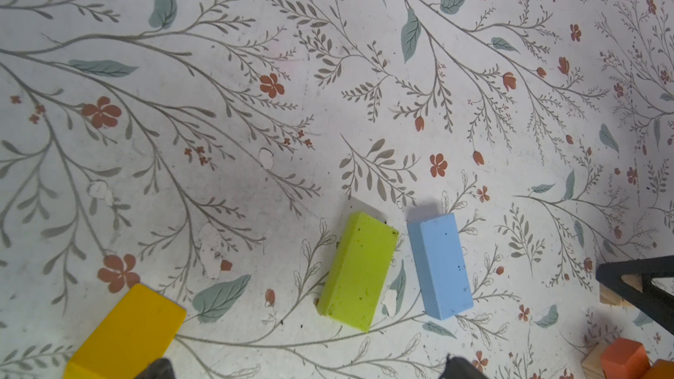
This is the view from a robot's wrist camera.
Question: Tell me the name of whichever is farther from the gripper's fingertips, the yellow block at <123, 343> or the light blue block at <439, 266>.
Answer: The light blue block.

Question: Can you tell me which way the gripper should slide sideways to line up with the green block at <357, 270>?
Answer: Right.

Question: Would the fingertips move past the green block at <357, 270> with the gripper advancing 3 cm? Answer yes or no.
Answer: No.

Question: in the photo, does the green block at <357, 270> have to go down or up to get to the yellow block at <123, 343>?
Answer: Down.

